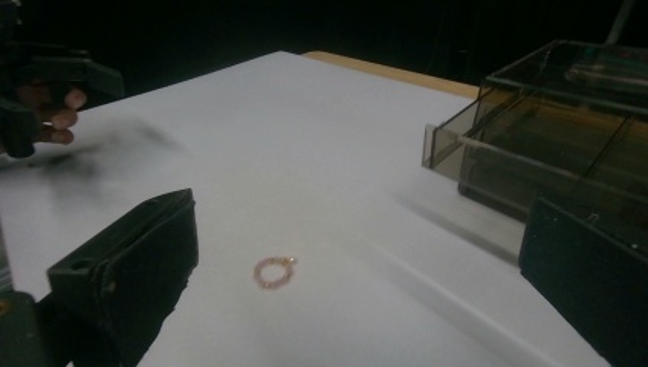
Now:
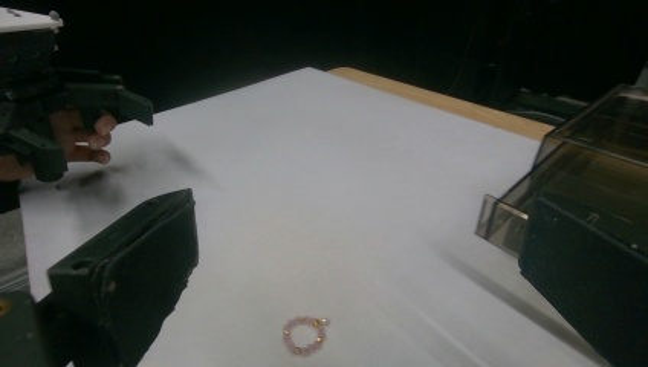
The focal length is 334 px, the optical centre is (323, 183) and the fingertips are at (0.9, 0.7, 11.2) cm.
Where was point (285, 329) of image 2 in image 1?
[255, 268]
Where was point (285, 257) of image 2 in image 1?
[255, 211]
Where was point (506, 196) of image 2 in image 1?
[445, 124]
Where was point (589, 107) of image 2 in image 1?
[526, 55]
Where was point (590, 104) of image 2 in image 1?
[527, 53]
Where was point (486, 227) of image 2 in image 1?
[430, 155]
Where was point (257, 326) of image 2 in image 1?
[229, 268]
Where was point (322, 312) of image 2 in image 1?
[290, 252]
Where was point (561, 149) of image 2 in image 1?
[503, 91]
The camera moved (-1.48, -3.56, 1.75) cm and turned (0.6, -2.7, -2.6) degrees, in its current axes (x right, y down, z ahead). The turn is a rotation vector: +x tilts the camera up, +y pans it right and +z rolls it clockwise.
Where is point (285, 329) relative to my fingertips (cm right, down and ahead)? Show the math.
In image 1: (255, 268)
Lens distortion: small
Corrected for the turn = (255, 268) rotated by (-0.6, 2.7, 2.6) degrees = (267, 268)
Shift in y = 268 − 329 = -61 px
Pixels from centre = 268 − 183 = 85 px
Depth = (focal length × move down − pixels from centre × move ahead) ÷ shift = (334 × (-3.56) − 85 × 1.75) ÷ (-61) = (-1189.04 − 148.75) ÷ (-61) = -1337.79 ÷ (-61) = 21.9 cm
Right of the camera = (x − centre x) × depth ÷ focal length = (285 − 323) × 21.9 ÷ 334 = -2.5 cm
Down from the camera = (y − centre y) × depth ÷ focal length = (329 − 183) × 21.9 ÷ 334 = 9.6 cm
Offset = (right, down, depth) − fingertips = (-2.5, 9.6, 21.9) − (0.9, 0.7, 11.2) = (-3.4, 8.9, 10.7) cm
If I closed now, would that point be between the fingertips? no
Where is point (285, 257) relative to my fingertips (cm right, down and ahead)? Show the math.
In image 1: (255, 211)
Lens distortion: small
Corrected for the turn = (255, 211) rotated by (-0.6, 2.7, 2.6) degrees = (270, 212)
Shift in y = 212 − 257 = -45 px
Pixels from centre = 212 − 183 = 29 px
Depth = (focal length × move down − pixels from centre × move ahead) ÷ shift = (334 × (-3.56) − 29 × 1.75) ÷ (-45) = (-1189.04 − 50.75) ÷ (-45) = -1239.79 ÷ (-45) = 27.6 cm
Right of the camera = (x − centre x) × depth ÷ focal length = (285 − 323) × 27.6 ÷ 334 = -3.1 cm
Down from the camera = (y − centre y) × depth ÷ focal length = (257 − 183) × 27.6 ÷ 334 = 6.1 cm
Offset = (right, down, depth) − fingertips = (-3.1, 6.1, 27.6) − (0.9, 0.7, 11.2) = (-4.0, 5.4, 16.4) cm
If I closed now, would that point be between the fingertips? no
